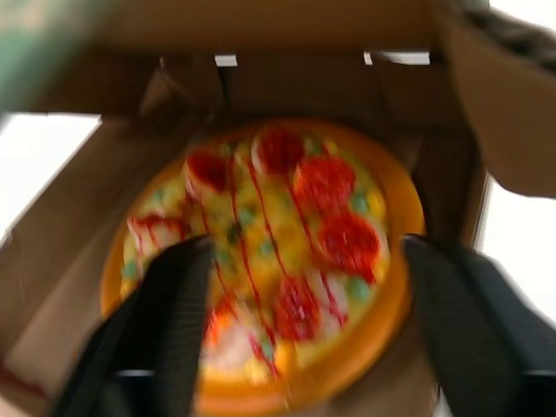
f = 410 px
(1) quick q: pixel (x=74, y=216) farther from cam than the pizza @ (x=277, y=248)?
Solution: yes
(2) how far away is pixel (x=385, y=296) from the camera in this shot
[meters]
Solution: approx. 0.170 meters
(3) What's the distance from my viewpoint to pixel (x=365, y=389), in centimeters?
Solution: approx. 17.0 centimeters
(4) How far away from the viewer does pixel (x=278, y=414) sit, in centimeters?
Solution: approx. 16.1 centimeters
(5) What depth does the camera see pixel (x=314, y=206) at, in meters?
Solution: approx. 0.202 meters
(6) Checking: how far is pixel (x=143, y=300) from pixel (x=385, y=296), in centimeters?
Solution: approx. 12.3 centimeters
